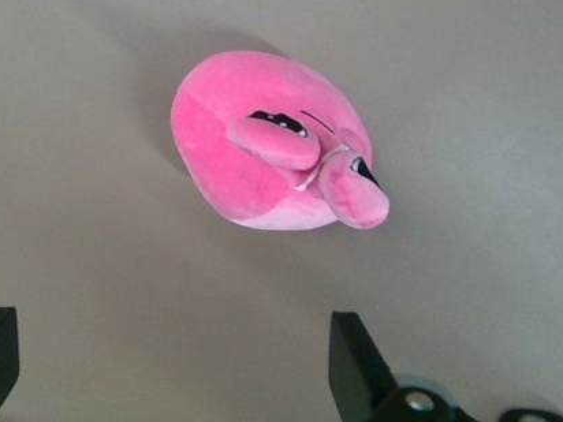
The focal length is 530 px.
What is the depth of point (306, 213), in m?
0.421
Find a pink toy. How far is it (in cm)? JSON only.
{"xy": [272, 141], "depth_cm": 34.5}
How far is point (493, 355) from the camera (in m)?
0.587
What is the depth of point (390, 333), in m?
0.587
